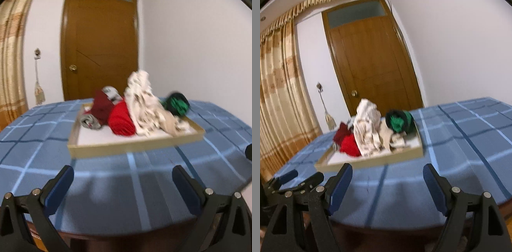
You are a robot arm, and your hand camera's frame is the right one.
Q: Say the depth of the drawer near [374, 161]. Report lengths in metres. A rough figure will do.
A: Depth: 0.26 m.
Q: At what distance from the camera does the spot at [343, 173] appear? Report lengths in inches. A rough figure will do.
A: Roughly 4 in.
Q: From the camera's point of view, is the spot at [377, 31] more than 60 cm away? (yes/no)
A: Yes.
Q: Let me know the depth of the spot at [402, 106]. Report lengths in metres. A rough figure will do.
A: The camera is 1.46 m from the spot at [402, 106].
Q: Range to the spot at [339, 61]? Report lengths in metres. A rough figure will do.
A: Maybe 1.19 m.
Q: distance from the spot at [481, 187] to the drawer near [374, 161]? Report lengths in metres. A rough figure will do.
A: Best guess: 0.23 m.
